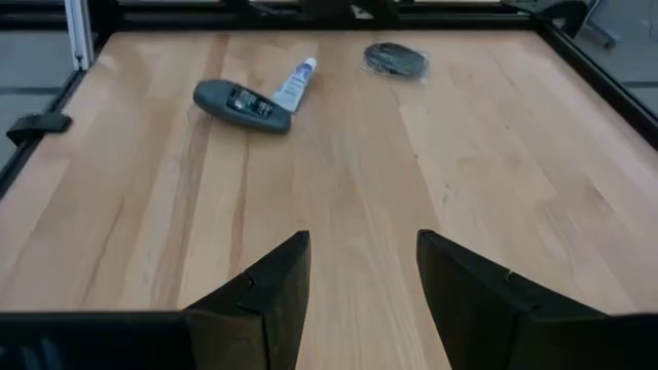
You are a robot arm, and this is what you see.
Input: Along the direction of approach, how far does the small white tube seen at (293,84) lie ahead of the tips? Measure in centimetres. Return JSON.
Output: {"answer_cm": 35.8}
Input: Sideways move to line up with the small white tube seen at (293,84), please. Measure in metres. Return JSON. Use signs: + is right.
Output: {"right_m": -0.060}
